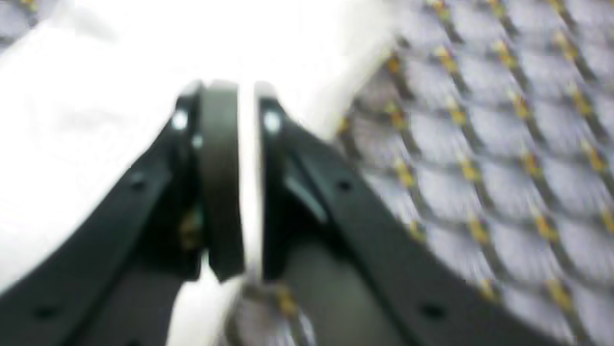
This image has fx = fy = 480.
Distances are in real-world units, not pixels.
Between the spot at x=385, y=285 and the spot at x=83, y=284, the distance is 3.9 cm.
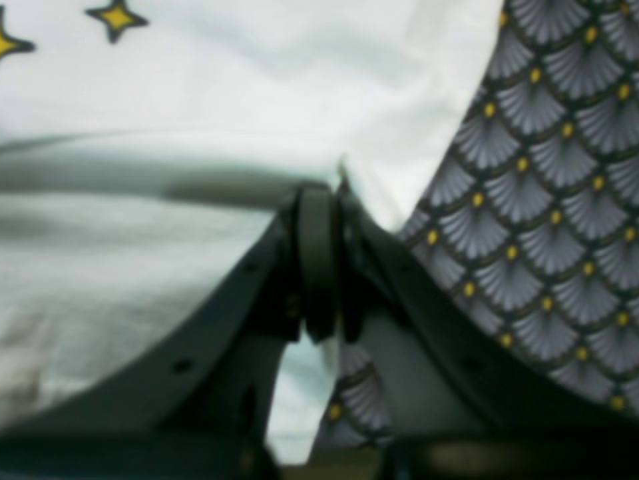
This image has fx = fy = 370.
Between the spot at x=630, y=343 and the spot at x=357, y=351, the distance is 13.2 cm.
